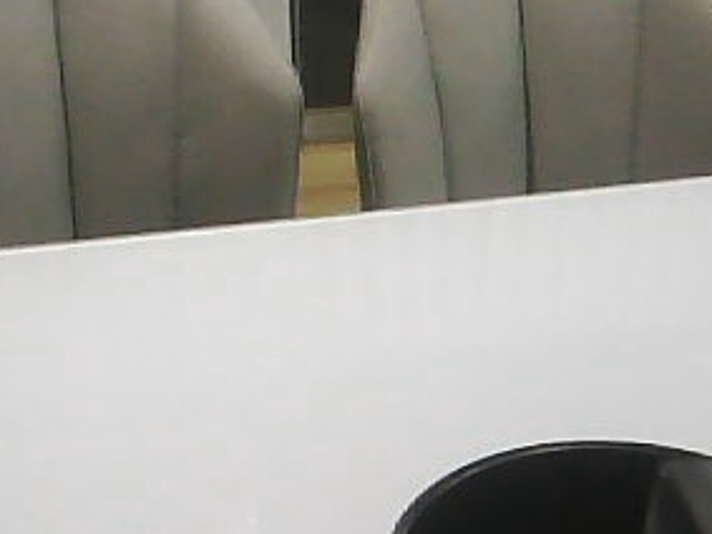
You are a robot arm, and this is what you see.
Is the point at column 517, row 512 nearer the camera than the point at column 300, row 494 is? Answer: yes
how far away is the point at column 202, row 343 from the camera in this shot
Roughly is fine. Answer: Estimated at 76 cm.
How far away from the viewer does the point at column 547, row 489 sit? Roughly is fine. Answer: 48 cm.
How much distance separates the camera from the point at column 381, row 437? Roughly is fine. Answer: Approximately 66 cm.
